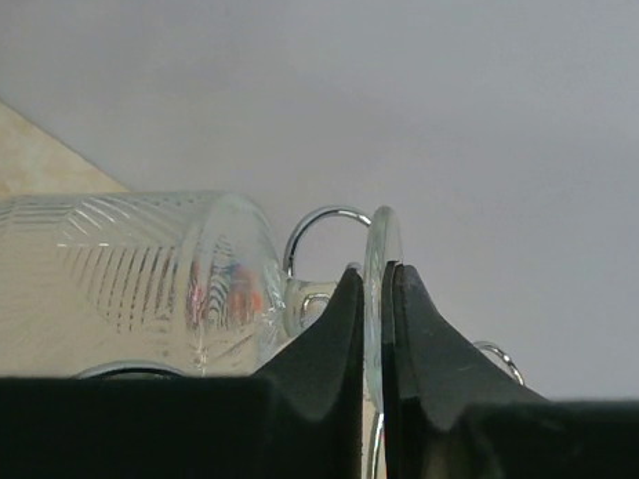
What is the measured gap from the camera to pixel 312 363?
0.09 m

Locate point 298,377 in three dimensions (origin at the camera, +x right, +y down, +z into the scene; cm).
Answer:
(-0.3, 1.9, 8.3)

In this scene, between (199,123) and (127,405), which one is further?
(199,123)

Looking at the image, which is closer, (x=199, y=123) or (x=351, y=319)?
(x=351, y=319)

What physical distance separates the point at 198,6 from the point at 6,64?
0.17 meters

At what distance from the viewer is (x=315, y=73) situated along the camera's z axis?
0.43m

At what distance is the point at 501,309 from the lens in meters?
0.64

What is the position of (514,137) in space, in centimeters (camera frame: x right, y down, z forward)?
(15.0, -7.9, 44.3)

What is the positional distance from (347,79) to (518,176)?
16.4 centimetres

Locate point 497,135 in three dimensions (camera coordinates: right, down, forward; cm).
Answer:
(13.7, -8.0, 44.4)

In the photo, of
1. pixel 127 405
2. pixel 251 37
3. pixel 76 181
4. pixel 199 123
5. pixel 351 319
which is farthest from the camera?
pixel 76 181

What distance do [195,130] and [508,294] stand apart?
1.153 feet

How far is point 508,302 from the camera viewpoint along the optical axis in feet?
2.04

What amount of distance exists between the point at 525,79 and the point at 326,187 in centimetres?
19.7

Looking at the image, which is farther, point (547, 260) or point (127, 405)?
point (547, 260)

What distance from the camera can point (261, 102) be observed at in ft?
1.51

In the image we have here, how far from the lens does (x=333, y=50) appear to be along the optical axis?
411mm

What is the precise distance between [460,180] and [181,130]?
0.23 metres

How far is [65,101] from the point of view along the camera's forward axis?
0.49 metres

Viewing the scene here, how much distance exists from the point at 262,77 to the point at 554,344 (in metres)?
0.46

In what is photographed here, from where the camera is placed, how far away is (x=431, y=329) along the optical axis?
102mm

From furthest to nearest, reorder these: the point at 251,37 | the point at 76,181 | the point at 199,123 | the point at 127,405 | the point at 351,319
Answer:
1. the point at 76,181
2. the point at 199,123
3. the point at 251,37
4. the point at 351,319
5. the point at 127,405

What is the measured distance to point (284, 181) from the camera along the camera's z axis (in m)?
0.53
